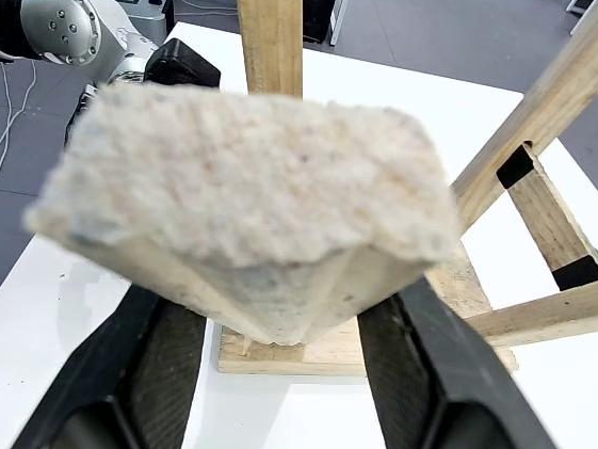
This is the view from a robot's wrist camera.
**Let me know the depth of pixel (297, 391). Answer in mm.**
238 millimeters

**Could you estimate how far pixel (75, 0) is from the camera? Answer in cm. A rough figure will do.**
25 centimeters

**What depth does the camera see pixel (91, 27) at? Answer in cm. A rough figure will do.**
25 centimeters

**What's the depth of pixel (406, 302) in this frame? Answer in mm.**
66 millimeters

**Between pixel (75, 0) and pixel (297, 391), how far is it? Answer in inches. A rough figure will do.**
14 inches

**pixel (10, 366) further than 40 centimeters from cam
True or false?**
False

